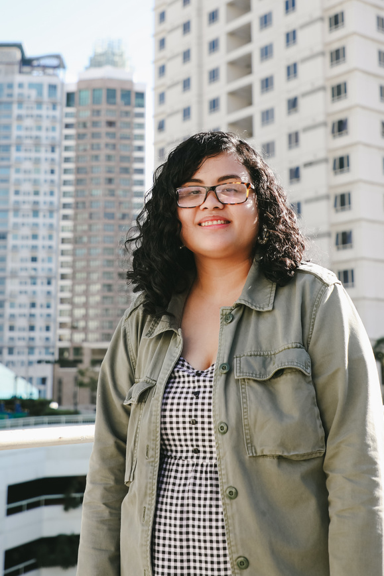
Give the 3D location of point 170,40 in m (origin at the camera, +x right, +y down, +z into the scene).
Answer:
(-1.33, -15.01, 36.10)

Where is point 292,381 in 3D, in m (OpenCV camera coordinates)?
(0.22, 0.21, 1.35)

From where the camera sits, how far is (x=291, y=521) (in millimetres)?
1323

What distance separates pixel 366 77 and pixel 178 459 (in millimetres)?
30215

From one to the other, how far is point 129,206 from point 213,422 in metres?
74.4

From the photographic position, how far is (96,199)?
74.2 metres

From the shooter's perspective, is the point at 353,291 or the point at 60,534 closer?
the point at 60,534

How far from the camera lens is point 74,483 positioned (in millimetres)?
9458

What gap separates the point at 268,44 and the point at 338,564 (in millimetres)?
33151

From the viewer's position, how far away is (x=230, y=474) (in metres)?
1.33

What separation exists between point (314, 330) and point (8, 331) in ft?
266

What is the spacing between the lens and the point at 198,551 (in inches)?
54.0

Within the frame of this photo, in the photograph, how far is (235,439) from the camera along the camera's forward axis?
4.43 feet

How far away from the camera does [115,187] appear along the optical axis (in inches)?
2946

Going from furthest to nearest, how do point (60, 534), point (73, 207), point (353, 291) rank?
point (73, 207) > point (353, 291) > point (60, 534)

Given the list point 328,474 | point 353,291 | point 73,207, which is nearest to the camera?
point 328,474

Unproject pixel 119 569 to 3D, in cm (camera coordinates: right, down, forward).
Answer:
(-18, 70, 152)

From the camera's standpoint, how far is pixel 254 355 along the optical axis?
4.66 ft

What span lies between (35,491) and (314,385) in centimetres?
849

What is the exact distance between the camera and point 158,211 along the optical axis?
169 centimetres

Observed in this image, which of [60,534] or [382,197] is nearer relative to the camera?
[60,534]

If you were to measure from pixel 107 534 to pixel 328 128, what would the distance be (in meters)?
29.8

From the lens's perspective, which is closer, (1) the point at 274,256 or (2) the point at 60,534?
(1) the point at 274,256
